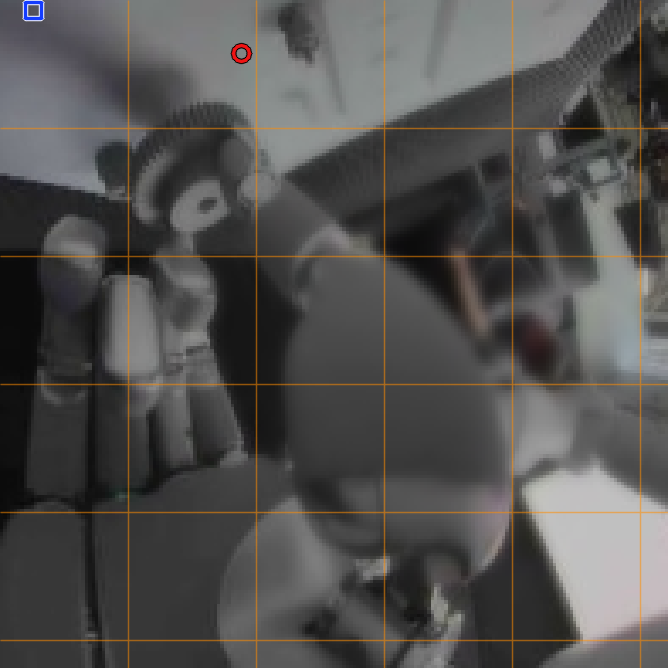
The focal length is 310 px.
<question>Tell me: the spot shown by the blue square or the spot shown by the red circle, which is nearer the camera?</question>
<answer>the spot shown by the blue square</answer>
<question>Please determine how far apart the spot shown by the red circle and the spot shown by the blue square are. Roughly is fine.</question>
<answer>9 cm</answer>
